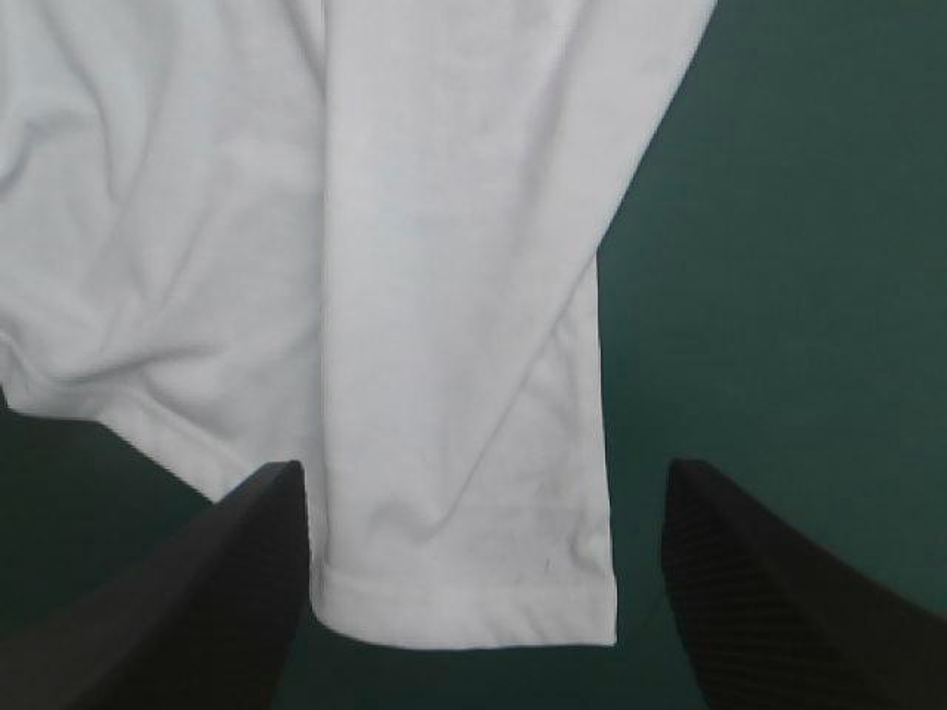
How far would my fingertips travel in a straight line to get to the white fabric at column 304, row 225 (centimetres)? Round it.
I estimate 20 cm.
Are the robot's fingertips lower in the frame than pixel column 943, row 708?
No.
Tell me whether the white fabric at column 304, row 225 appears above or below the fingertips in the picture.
The white fabric at column 304, row 225 appears above the fingertips in the picture.
